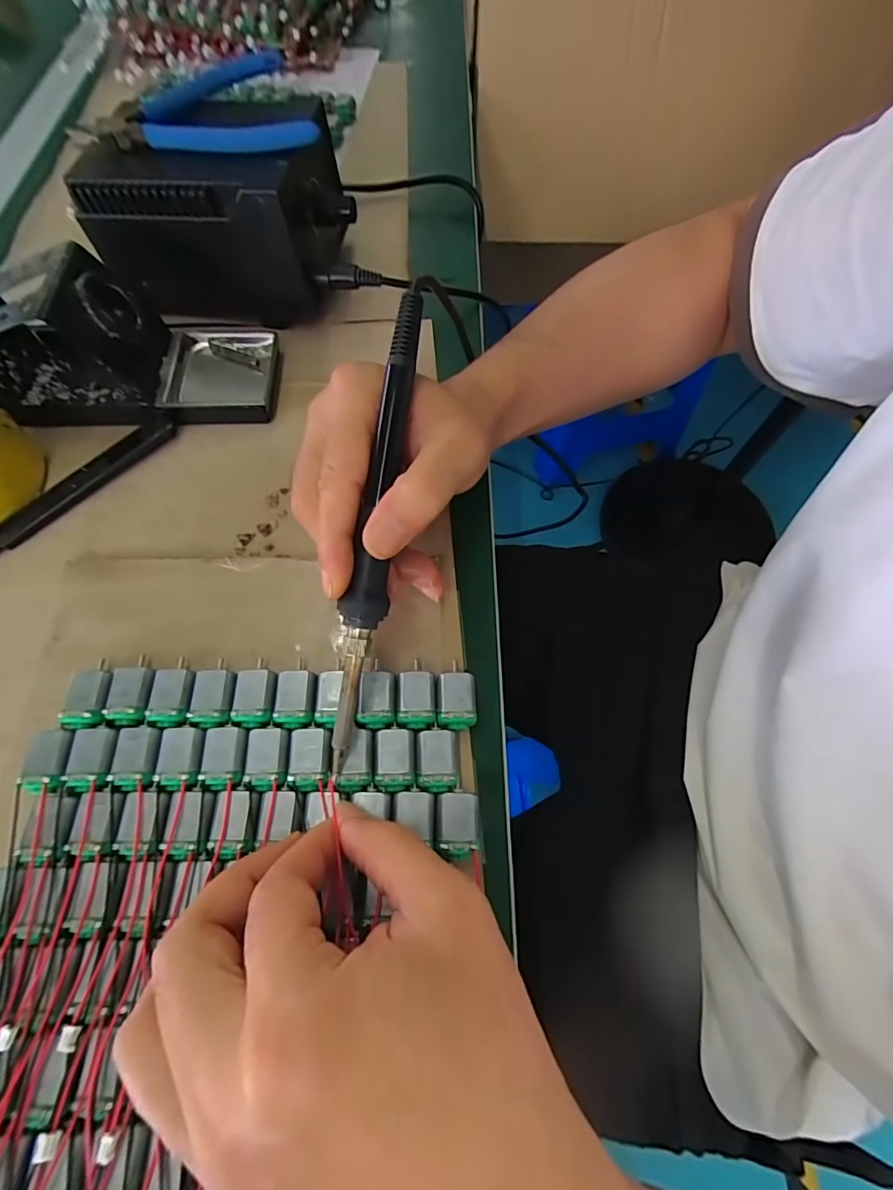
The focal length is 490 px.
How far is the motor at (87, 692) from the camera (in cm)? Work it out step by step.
Edges: (102, 662), (90, 727)
Real size across the view ≈ 3.1 cm
Size in pixels = √((102 - 90)² + (727 - 662)²) = 66 px
Distance = focal length · real size / size in pixels = 490 · 3.1 / 66 = 23.0 cm
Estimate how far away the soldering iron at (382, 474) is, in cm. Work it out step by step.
Edges: (421, 316), (334, 753)
Real size across the view ≈ 18.9 cm
Size in pixels = √((421 - 334)² + (753 - 316)²) = 446 px
Distance = focal length · real size / size in pixels = 490 · 18.9 / 446 = 20.8 cm
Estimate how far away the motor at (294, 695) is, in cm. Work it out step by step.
Edges: (296, 669), (291, 729)
Real size across the view ≈ 2.9 cm
Size in pixels = √((296 - 291)² + (729 - 669)²) = 60 px
Distance = focal length · real size / size in pixels = 490 · 2.9 / 60 = 23.7 cm
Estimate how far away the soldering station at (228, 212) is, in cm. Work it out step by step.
Edges: (72, 208), (355, 208)
Real size across the view ≈ 18.9 cm
Size in pixels = 355 - 72 = 283 px
Distance = focal length · real size / size in pixels = 490 · 18.9 / 283 = 32.7 cm
